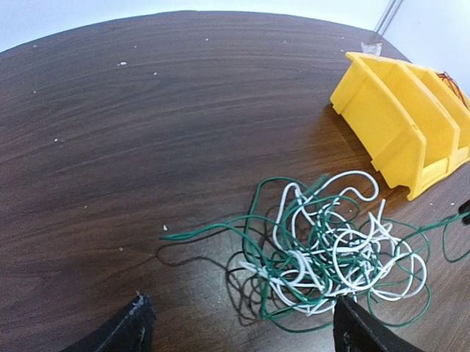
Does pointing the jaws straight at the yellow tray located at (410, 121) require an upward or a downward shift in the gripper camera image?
up

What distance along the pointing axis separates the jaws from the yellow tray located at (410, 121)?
14.6 cm

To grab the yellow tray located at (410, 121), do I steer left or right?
right

